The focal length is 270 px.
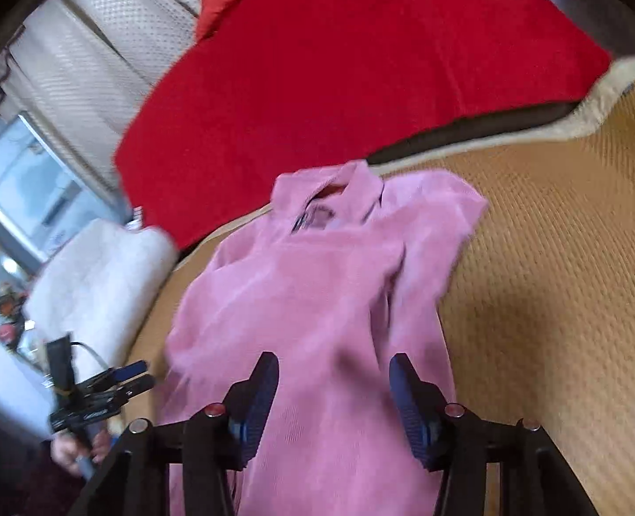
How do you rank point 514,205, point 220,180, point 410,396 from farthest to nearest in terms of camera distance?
point 220,180
point 514,205
point 410,396

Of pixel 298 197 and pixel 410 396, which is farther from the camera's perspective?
pixel 298 197

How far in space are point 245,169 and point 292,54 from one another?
0.832 feet

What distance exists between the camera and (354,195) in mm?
323

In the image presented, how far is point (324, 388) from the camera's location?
0.154 meters

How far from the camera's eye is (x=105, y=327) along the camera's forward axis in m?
0.486

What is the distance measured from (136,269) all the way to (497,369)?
730 mm

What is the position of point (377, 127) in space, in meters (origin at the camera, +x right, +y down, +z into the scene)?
(0.091, -0.208, 0.388)

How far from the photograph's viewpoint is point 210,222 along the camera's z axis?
0.625m

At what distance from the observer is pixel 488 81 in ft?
0.883

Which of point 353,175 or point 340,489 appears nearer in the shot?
point 340,489

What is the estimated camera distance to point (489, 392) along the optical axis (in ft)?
0.392

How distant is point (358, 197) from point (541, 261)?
0.717 feet

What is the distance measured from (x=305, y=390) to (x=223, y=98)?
584mm

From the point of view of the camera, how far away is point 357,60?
35.1cm

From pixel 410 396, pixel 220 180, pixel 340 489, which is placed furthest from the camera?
pixel 220 180

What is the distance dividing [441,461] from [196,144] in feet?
2.279

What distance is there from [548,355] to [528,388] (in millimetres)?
24

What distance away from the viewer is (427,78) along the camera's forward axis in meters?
0.314

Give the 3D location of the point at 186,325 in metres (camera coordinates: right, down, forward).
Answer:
(-0.177, 0.086, 0.325)

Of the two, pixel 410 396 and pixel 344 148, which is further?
pixel 344 148

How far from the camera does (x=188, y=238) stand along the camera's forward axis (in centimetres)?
68.8

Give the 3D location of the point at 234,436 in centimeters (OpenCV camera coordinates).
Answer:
(-2.6, 5.2, 6.5)
